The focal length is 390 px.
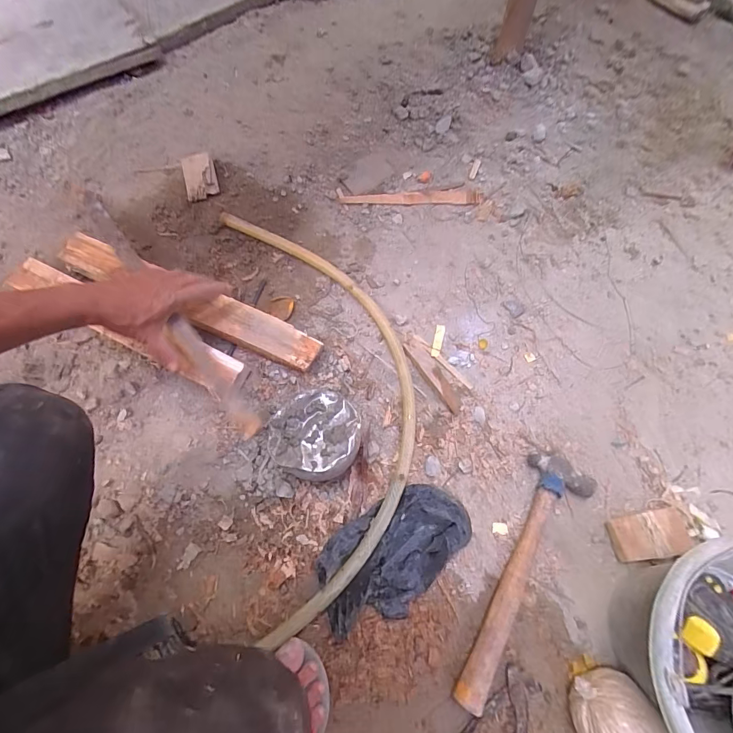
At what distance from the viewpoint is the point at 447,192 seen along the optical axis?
74.2 centimetres

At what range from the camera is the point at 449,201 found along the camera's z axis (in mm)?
736

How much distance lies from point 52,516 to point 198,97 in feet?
2.844

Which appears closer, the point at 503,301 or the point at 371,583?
the point at 371,583

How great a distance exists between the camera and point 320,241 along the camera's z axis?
706mm

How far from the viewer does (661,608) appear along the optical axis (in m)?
0.391

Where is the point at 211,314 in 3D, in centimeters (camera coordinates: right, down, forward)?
(-24.5, -8.2, 61.2)

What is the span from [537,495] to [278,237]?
60.0 cm

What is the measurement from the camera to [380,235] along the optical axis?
70.8 cm

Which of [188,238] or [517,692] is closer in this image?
[517,692]

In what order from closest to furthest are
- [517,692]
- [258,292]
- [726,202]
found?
1. [517,692]
2. [258,292]
3. [726,202]

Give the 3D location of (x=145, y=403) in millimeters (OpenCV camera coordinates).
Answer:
(-342, 57, 597)

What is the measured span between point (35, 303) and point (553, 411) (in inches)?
27.51

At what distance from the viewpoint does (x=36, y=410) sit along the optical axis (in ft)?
1.068

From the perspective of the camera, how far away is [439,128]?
2.542 feet

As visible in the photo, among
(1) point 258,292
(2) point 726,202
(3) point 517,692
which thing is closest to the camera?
(3) point 517,692

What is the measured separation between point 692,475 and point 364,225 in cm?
67.2

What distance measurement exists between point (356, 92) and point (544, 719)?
3.585 feet

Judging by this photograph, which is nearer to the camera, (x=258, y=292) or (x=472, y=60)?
(x=258, y=292)

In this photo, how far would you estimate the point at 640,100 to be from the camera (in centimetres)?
84.1

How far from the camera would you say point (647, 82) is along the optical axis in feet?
2.802

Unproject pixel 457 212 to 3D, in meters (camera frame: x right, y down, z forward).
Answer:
(0.172, -0.291, 0.729)

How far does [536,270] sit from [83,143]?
36.70 inches
